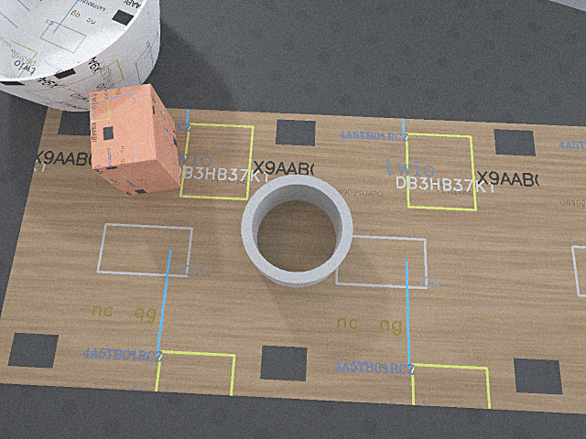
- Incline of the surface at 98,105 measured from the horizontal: 0 deg
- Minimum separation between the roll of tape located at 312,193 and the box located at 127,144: 7.8 cm
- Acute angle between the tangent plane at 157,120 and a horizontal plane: 89 deg
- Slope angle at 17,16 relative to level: 70 deg
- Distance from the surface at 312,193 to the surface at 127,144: 16.1 cm
